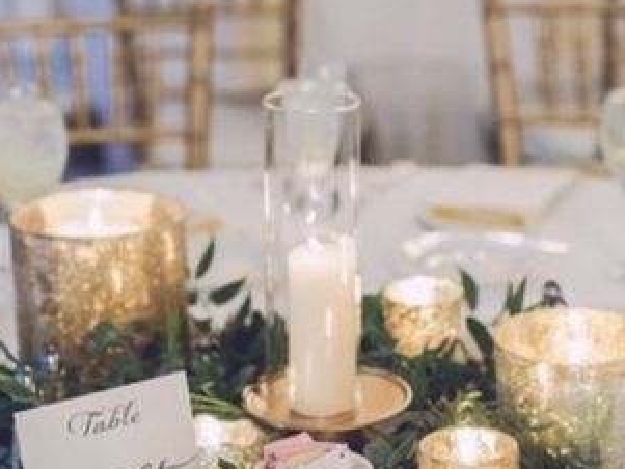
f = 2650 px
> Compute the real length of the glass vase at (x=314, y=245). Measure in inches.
around 10.1 inches
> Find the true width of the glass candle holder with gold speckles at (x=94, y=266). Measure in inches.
Probably around 5.6 inches.
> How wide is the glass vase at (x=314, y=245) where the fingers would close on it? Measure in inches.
The glass vase at (x=314, y=245): about 2.6 inches.
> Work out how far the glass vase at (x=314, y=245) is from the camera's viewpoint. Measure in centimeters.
Estimated at 187.7 centimeters.
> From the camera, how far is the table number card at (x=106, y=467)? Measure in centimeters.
I'd say 171.7 centimeters.
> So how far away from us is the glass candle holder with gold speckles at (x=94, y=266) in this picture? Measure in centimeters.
Depth: 195.1 centimeters.
